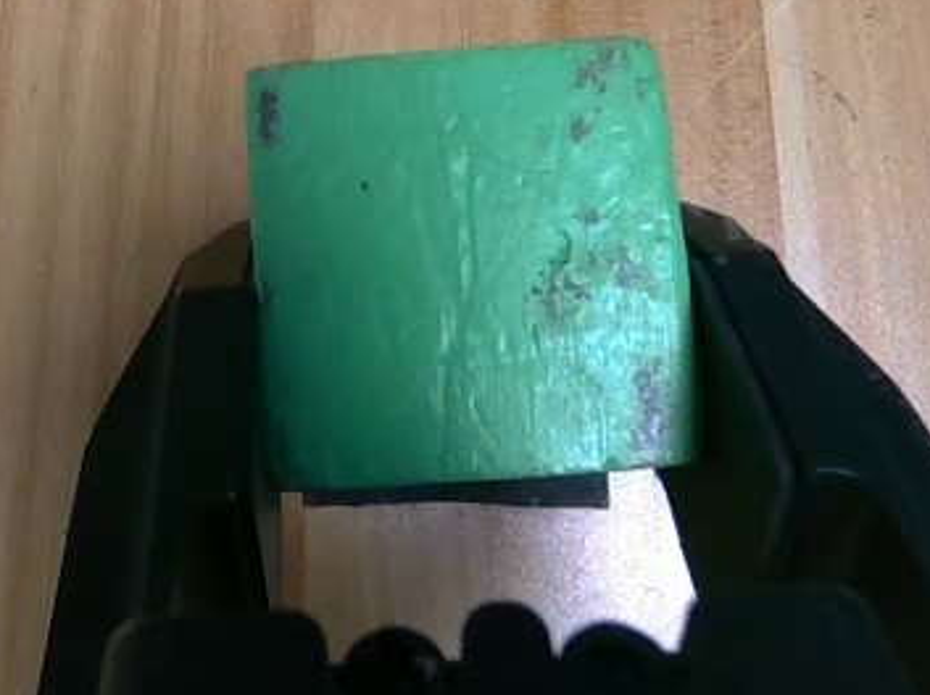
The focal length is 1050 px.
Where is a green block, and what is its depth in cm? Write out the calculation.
Position in the image: (472, 251)
Edge pixels: (258, 281), (683, 250)
Size in the image = sqrt((683 - 258)^2 + (281 - 250)^2) = 426 px
Physical size: about 4.0 cm
Depth = focal length * physical size / size in the image = 1050 * 4.0 / 426 = 9.9 cm
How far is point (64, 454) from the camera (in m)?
0.172
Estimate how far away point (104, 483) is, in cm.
8.8
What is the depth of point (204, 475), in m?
0.085
